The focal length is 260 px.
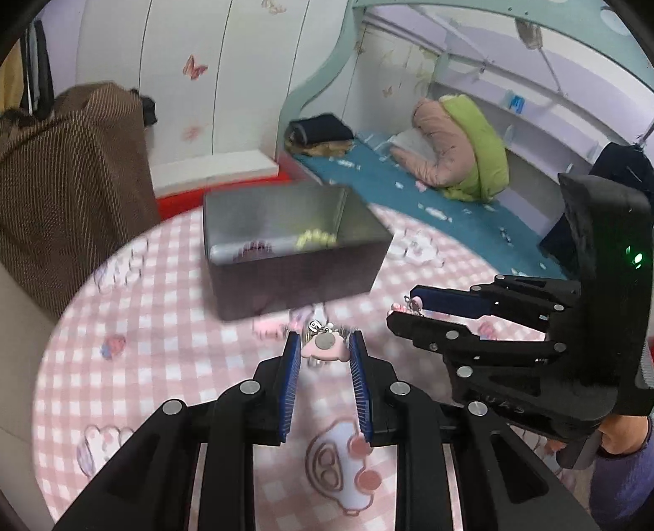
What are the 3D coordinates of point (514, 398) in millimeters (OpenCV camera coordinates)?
(74, 52, 72)

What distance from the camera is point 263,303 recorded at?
0.20 metres

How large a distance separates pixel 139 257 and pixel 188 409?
22.7cm

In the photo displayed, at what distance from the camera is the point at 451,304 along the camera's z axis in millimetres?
163

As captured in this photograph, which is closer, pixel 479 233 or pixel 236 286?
pixel 236 286

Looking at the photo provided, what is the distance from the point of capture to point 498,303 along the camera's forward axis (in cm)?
14.4

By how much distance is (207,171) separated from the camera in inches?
42.01

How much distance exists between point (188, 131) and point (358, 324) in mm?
1354

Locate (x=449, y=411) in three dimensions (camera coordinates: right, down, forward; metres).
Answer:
(0.040, 0.048, 0.068)

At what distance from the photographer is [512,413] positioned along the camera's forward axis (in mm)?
71

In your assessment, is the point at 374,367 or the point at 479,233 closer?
the point at 374,367

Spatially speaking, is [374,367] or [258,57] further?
[258,57]

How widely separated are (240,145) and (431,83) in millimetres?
1531

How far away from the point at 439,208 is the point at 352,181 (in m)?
0.43

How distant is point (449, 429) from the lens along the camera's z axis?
6.2cm

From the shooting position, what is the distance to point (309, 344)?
0.13 metres

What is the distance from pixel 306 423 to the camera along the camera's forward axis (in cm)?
14.9

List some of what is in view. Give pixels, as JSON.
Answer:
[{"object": "tin box", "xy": [284, 244]}]
